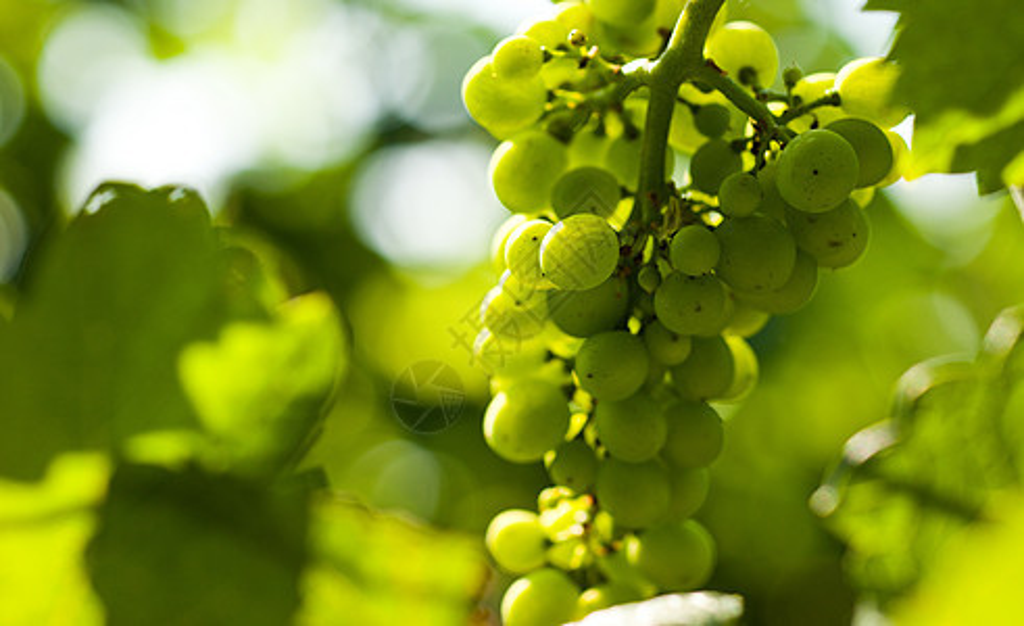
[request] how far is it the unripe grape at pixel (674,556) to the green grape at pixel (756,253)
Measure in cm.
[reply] I'd say 5.7 centimeters.
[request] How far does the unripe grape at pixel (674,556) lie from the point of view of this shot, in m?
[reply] That's 0.279 meters.
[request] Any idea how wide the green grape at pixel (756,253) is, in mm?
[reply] That'd be about 13 millimeters.
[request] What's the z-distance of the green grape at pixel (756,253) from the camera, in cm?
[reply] Roughly 25.3 centimeters.
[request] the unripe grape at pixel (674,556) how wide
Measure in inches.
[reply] About 0.6 inches, judging by the image.
